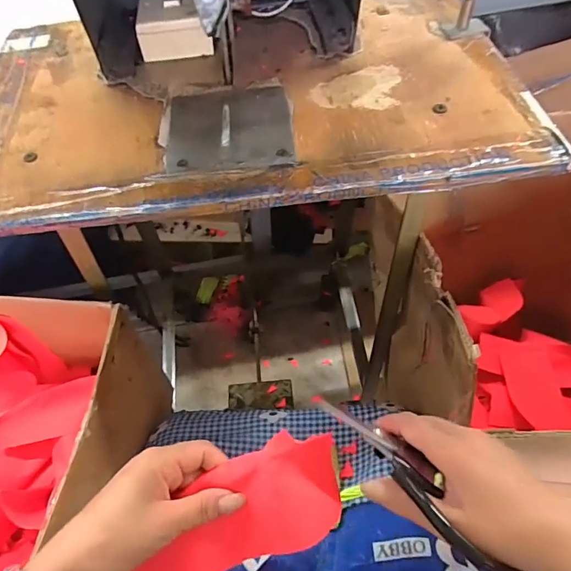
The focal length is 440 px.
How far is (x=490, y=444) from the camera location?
1.027 feet

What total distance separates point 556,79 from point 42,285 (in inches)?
55.29

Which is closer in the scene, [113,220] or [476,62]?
[113,220]

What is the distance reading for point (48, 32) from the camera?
605 millimetres

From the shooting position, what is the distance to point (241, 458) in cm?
31.9

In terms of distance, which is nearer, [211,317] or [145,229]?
[145,229]

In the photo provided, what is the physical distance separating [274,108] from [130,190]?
17.9 cm

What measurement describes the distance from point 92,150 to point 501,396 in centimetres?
74.1

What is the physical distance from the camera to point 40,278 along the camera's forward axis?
4.114 ft

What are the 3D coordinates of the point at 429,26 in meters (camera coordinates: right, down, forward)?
(0.175, -0.317, 0.562)

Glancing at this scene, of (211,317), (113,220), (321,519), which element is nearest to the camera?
(321,519)

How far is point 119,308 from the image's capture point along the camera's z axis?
532 mm

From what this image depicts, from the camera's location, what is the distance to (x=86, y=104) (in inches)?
19.60

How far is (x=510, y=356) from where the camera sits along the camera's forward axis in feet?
2.731

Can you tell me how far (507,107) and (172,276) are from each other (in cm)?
81.3

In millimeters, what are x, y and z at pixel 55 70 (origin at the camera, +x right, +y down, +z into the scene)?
(-291, -271, 541)

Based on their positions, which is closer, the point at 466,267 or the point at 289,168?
the point at 289,168

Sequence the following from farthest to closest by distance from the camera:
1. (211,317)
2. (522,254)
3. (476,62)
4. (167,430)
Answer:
(211,317) → (522,254) → (167,430) → (476,62)

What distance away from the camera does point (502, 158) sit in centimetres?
41.8

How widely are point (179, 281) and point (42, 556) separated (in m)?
0.891

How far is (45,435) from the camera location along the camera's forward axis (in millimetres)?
601

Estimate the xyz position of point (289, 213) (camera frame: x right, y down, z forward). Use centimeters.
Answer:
(0.8, -17.1, 104.5)

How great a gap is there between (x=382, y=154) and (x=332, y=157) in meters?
0.048
